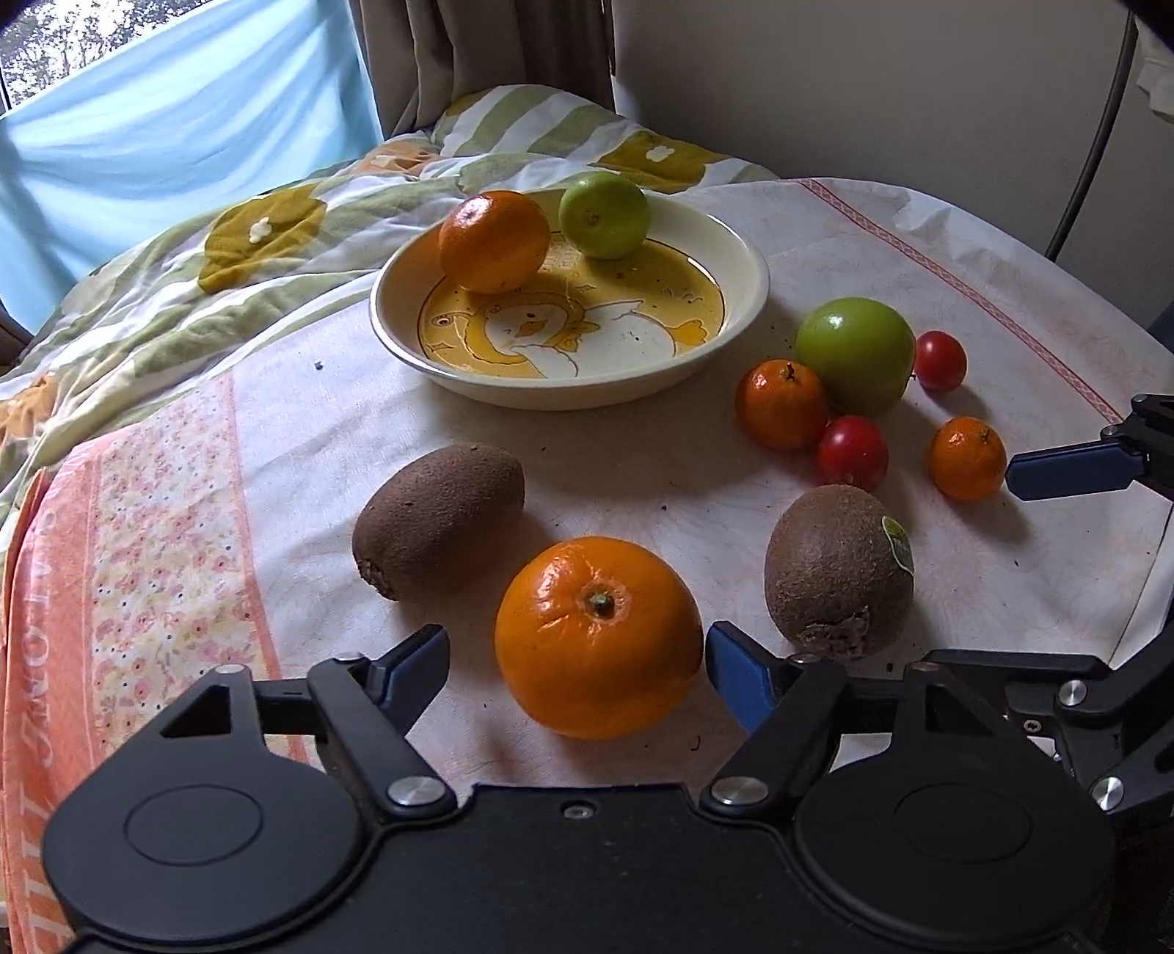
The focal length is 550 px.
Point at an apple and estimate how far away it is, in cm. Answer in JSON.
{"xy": [605, 216], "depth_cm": 26.6}
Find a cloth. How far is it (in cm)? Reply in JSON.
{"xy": [430, 54], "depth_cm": 82.3}
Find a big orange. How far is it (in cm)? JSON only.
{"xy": [596, 634], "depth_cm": 13.0}
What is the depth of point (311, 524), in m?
0.21
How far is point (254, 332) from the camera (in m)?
0.62
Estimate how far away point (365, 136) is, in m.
1.10
